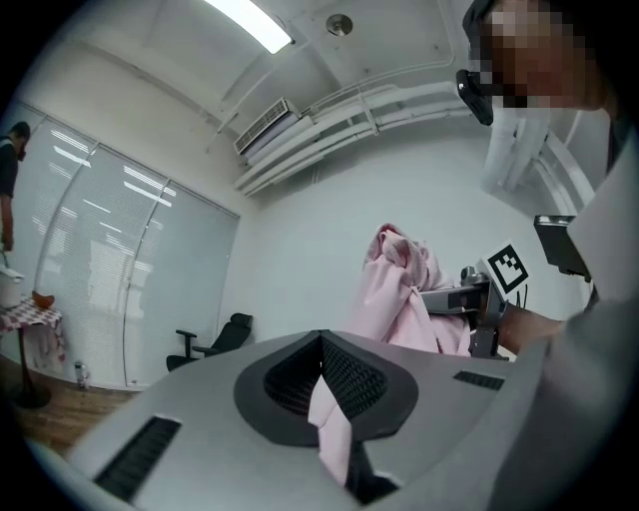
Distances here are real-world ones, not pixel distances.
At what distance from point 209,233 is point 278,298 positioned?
122.3cm

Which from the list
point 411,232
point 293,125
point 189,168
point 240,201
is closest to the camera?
point 411,232

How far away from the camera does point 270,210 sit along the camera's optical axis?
6.990ft

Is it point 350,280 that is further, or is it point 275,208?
point 275,208

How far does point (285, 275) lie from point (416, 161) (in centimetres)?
169.5

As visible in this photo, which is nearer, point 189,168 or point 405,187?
point 405,187

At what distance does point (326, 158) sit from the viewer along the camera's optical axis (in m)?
1.78

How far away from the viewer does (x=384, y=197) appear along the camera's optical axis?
46.12 inches

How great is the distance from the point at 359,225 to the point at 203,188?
1.98 metres

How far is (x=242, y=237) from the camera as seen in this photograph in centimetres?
202.4

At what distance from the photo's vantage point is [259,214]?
230.0 centimetres

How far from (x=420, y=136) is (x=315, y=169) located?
1.31 m

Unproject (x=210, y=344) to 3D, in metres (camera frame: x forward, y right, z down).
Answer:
(1.467, -1.343, 1.098)

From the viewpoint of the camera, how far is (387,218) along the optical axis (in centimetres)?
110.8

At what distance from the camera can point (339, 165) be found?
1599 millimetres

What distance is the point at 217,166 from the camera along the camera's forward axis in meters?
1.72

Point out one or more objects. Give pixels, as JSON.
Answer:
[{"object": "narrow pink strip", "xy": [331, 429]}]

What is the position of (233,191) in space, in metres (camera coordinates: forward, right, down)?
(1.945, -1.261, -0.962)
